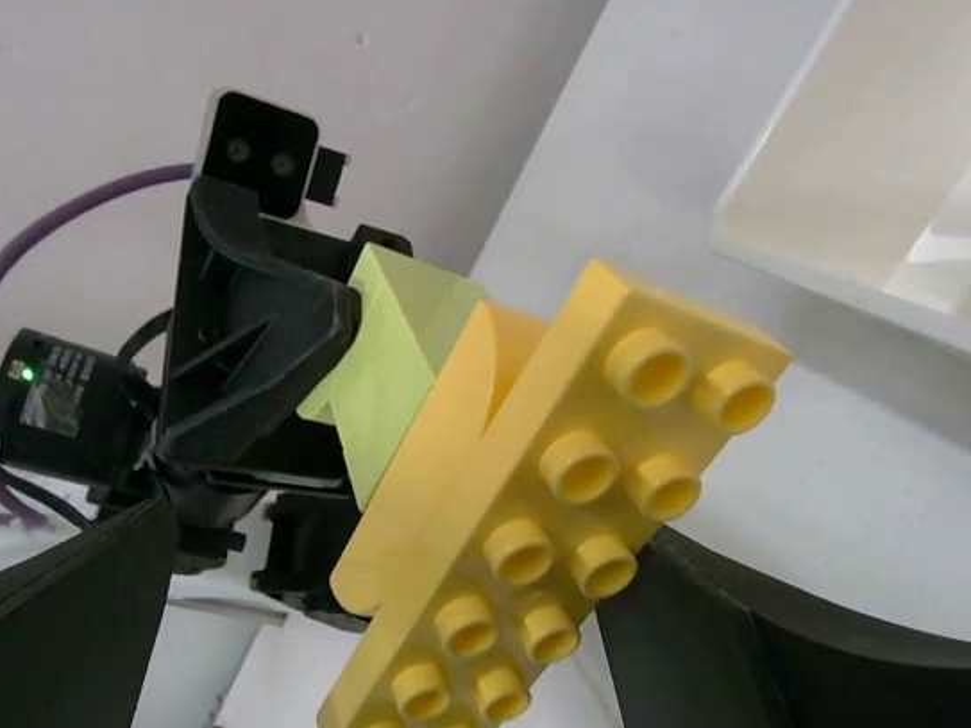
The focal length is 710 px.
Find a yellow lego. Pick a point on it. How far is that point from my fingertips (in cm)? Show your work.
Where the fingertips would meet: at (377, 509), depth ~ 14.9 cm
Yellow lego: at (583, 423), depth ~ 8.6 cm
Ahead = object depth - fingertip depth = 8.6 - 14.9 = -6.3 cm
Right of the fingertips ~ 2.7 cm
Down from the fingertips ~ -1.9 cm
Straight-line distance = sqrt(ahead**2 + right**2 + down**2) = sqrt((-6.3)**2 + 2.7**2 + (-1.9)**2) = 7.1 cm
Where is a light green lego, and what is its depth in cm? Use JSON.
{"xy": [417, 304], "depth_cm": 14.3}
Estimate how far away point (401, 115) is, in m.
0.65
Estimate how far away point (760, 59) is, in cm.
40.4
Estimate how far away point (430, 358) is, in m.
0.13
